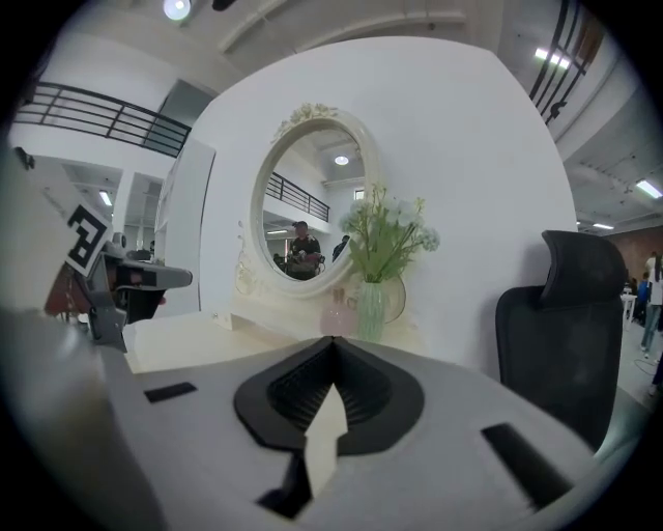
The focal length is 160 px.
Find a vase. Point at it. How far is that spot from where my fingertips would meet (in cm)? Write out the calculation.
Where the fingertips would meet: pixel (323, 334), depth: about 10.7 cm
Vase: pixel (371, 305), depth: about 27.3 cm
Forward = object depth - fingertip depth = 27.3 - 10.7 = 16.6 cm
Right of the fingertips: about 7.6 cm
Down from the fingertips: about 2.7 cm
Distance = sqrt(forward^2 + right^2 + down^2) = sqrt(16.6^2 + 7.6^2 + 2.7^2) = 18.5 cm
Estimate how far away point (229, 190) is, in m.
0.715
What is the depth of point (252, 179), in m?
0.567
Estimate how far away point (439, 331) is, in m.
0.319
